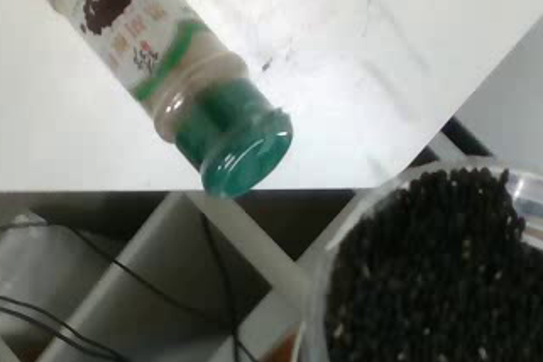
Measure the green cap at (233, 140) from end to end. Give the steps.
Physical size ≈ 3.4 cm
Opposite edges: (194, 101), (266, 173)
Size in pixels = √((266 - 194)² + (173 - 101)²) = 102 px
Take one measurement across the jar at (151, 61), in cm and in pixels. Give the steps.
Physical size ≈ 3.3 cm
Opposite edges: (124, 84), (201, 20)
Size in pixels = √((201 - 124)² + (84 - 20)²) = 100 px
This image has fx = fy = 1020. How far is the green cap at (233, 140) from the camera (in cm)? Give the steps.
Depth = focal length · physical size / size in pixels = 1020 · 3.4 / 102 = 34.0 cm
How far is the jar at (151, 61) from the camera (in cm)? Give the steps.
Depth = focal length · physical size / size in pixels = 1020 · 3.3 / 100 = 33.7 cm
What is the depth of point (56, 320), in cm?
164.3
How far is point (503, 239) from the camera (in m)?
0.18
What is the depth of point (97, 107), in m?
0.44
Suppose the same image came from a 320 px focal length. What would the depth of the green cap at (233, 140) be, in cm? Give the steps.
Depth = focal length · physical size / size in pixels = 320 · 3.4 / 102 = 10.7 cm
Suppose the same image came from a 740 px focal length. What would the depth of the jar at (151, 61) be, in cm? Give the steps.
Depth = focal length · physical size / size in pixels = 740 · 3.3 / 100 = 24.4 cm
